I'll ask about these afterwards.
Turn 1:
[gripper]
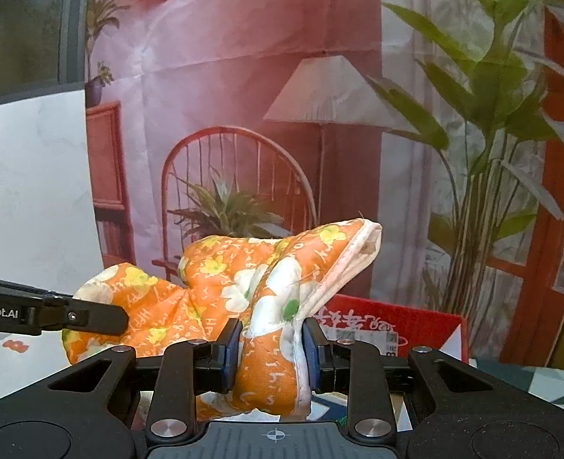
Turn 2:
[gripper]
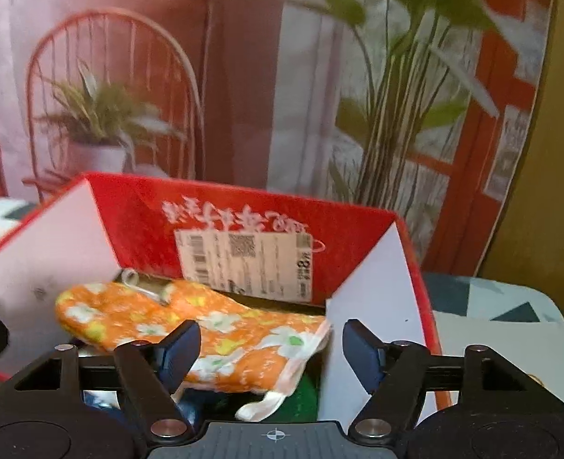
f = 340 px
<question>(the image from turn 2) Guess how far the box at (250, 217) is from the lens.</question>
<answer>~12.1 inches</answer>
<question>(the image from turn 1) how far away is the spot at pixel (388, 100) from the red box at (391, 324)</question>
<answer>~14.3 inches</answer>
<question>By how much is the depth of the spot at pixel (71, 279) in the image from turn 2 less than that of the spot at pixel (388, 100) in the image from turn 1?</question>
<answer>9.9 inches</answer>
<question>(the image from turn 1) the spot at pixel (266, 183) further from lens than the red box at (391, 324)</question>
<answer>yes</answer>
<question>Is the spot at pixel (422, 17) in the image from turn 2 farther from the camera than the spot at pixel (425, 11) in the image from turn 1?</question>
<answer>no</answer>
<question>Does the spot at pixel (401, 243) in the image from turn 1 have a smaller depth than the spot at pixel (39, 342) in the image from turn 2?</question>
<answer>no</answer>
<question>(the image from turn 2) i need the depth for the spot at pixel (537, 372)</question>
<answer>~11.6 inches</answer>
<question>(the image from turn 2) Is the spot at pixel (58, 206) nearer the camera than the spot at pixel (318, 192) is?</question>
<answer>yes</answer>
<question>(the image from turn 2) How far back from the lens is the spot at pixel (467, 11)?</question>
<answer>~14.3 inches</answer>
